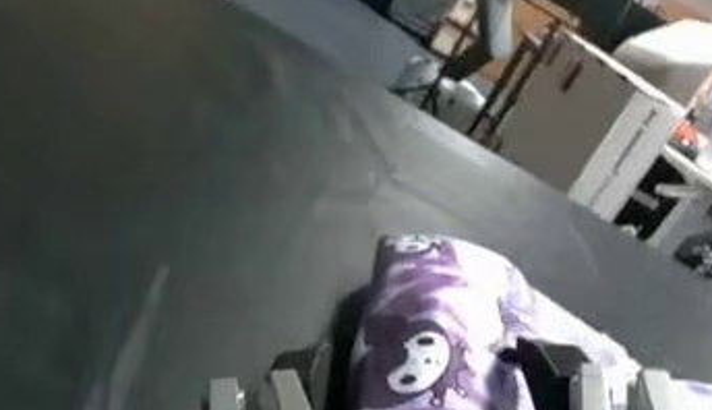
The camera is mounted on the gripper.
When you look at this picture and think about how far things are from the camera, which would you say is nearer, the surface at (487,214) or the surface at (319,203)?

The surface at (319,203), I think.

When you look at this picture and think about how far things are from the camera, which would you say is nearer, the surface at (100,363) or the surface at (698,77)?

The surface at (100,363), I think.

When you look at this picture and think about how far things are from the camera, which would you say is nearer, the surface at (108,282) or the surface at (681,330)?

The surface at (108,282), I think.

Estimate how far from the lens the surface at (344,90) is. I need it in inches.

Looks like 20.5 inches.

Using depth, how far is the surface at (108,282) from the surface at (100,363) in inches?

Around 1.4 inches.

